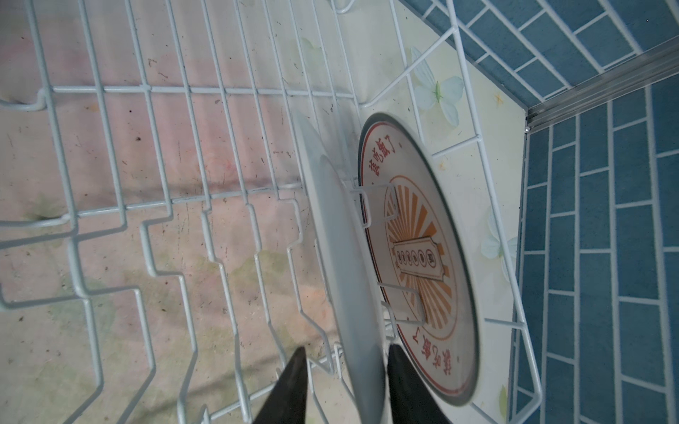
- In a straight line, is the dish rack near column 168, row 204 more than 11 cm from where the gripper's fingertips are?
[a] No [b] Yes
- [b] Yes
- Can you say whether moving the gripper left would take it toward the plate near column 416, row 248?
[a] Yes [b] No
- [b] No
